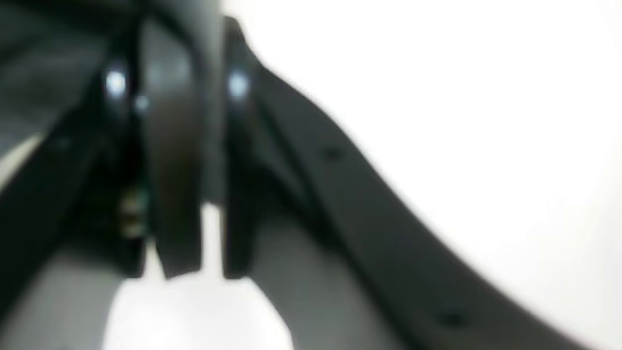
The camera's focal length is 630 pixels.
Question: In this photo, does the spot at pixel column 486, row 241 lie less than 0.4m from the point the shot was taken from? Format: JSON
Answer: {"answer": true}

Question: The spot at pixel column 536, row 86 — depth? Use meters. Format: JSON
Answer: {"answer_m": 0.245}

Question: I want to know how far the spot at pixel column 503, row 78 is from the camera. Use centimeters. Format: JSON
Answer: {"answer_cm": 23.7}

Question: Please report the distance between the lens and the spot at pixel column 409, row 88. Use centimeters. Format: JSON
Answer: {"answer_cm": 21.8}

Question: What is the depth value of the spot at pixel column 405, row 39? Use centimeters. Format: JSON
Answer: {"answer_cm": 21.6}

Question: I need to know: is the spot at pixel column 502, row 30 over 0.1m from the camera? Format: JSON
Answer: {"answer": true}

